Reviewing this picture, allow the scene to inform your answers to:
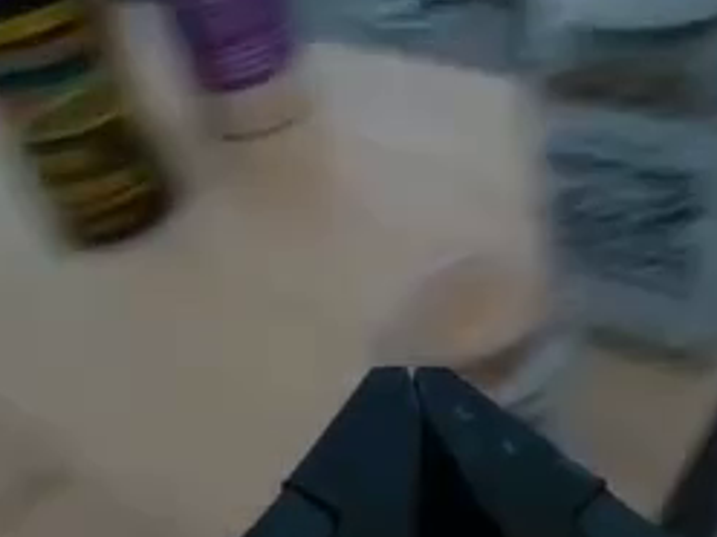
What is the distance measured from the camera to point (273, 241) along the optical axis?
29.7 cm

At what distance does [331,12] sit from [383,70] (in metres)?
2.061

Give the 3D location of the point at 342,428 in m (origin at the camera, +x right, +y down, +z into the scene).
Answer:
(-0.002, 0.015, 0.087)

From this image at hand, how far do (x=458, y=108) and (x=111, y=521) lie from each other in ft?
0.777

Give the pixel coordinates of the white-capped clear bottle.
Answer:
(640, 99)

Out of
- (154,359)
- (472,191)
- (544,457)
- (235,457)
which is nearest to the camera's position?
(544,457)

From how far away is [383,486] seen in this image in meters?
0.075

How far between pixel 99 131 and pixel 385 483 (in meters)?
0.229

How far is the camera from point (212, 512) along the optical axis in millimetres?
228

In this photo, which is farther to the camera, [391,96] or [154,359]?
[391,96]

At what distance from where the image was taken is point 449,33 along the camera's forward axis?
2.136m

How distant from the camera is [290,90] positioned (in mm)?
334

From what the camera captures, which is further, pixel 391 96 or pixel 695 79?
pixel 391 96

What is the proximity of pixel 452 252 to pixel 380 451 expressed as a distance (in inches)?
7.75

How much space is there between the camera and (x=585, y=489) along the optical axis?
7.5 centimetres

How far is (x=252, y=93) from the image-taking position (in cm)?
32.7

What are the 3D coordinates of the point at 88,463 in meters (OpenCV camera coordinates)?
(-0.072, 0.052, 0.247)

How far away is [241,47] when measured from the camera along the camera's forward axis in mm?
316
